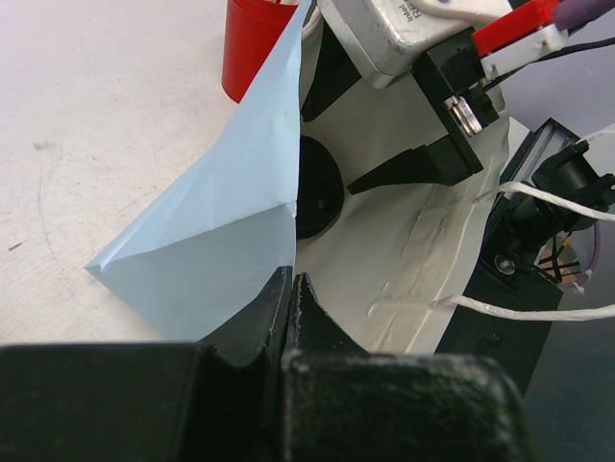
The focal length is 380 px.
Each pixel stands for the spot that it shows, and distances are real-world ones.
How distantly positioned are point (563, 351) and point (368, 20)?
50.2 cm

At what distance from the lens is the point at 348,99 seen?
0.30 m

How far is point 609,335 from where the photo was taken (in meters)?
0.49

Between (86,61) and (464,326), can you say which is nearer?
(464,326)

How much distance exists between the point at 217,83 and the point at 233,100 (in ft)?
0.13

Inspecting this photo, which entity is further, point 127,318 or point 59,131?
point 59,131

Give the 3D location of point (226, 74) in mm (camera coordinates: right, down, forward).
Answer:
(-110, -222, 521)

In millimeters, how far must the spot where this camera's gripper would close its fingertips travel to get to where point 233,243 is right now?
35

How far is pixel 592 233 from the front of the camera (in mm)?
587

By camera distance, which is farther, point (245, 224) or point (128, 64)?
point (128, 64)

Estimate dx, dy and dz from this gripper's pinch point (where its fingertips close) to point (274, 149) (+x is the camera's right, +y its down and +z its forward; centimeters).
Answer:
(-0.7, -5.0, -0.3)

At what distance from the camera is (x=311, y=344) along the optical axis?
7.8cm

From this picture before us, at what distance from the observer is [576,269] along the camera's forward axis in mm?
535

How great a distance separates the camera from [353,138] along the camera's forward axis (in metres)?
0.32

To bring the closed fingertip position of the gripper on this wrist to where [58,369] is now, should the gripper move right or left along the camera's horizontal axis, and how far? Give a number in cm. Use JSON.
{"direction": "left", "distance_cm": 1.6}

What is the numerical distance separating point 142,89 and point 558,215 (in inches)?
21.75

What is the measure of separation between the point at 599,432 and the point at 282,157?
0.50m

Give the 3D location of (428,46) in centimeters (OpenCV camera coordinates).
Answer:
(3.9, -5.9, 11.8)

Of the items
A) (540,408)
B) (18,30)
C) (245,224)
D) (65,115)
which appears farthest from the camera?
(18,30)

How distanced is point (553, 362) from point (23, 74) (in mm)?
743

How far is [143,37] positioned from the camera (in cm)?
55.6

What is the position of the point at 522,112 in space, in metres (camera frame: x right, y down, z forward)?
(0.420, -0.239, 0.725)

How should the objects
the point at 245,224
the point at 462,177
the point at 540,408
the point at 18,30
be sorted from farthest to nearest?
the point at 18,30, the point at 540,408, the point at 462,177, the point at 245,224

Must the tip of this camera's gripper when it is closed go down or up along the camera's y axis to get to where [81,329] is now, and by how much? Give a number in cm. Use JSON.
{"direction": "down", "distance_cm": 6.9}

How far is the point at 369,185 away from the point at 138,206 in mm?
282

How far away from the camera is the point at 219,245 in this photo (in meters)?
0.18

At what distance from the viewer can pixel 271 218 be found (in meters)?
0.14
